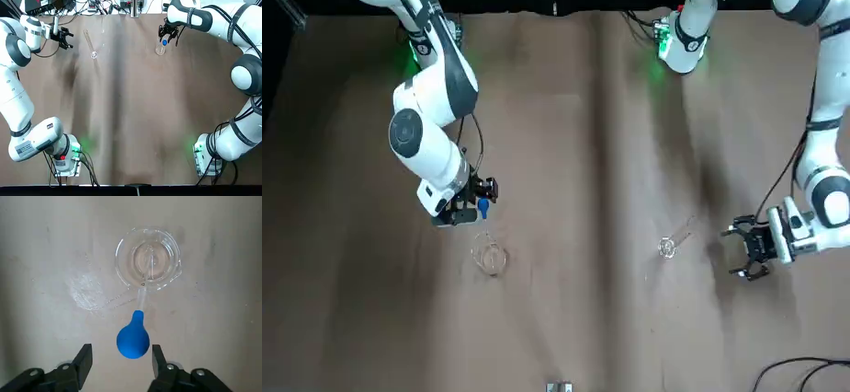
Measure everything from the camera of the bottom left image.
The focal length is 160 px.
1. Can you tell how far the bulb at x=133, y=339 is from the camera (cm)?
14.9 cm
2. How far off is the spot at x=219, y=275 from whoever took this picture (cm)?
31.7 cm
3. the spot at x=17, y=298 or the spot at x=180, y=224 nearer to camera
The spot at x=180, y=224
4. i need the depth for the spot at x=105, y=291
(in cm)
36.7 cm
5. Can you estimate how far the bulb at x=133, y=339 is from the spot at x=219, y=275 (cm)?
25.7 cm
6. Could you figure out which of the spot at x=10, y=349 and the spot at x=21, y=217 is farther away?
The spot at x=10, y=349
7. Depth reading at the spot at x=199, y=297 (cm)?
33.2 cm
